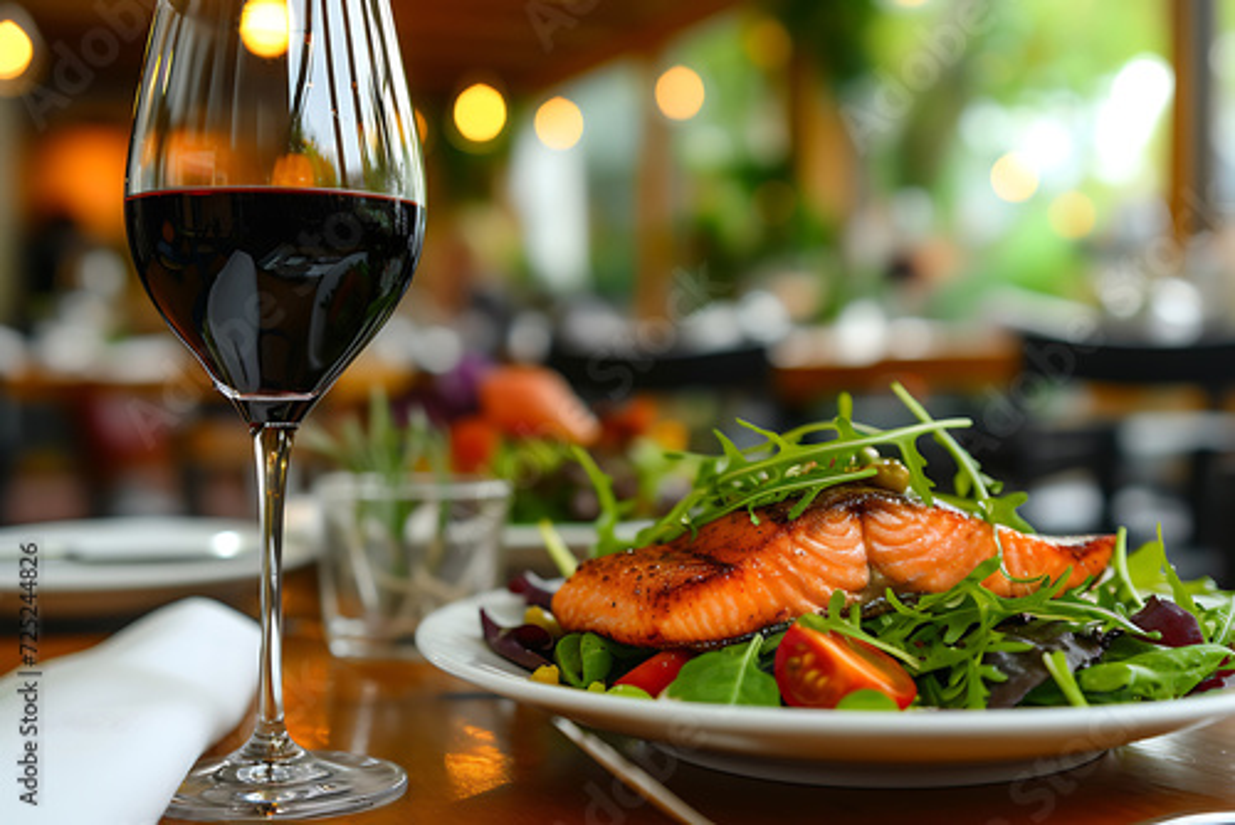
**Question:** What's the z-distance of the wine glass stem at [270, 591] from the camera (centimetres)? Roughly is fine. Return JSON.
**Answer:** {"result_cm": 52}

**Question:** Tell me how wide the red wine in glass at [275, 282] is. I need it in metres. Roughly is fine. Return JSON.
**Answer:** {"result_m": 0.08}

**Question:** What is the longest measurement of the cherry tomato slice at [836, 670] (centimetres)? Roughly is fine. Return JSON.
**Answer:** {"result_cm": 4}

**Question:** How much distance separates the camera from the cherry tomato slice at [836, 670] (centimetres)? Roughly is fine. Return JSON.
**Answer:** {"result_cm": 51}

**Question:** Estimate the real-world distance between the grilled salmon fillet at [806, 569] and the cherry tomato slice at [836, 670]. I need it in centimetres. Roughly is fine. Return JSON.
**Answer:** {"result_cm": 5}

